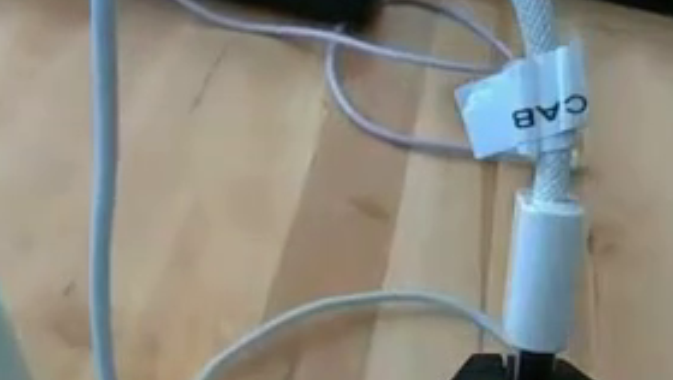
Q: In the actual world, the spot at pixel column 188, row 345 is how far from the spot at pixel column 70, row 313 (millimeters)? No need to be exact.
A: Roughly 45 millimeters.
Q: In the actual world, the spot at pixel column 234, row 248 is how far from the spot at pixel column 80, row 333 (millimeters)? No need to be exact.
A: Roughly 67 millimeters.
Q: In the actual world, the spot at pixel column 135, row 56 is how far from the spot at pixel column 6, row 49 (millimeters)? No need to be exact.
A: Roughly 59 millimeters.
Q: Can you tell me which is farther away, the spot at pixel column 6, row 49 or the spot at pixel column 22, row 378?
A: The spot at pixel column 6, row 49.
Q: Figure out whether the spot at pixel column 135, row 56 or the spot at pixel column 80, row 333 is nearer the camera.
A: The spot at pixel column 80, row 333.
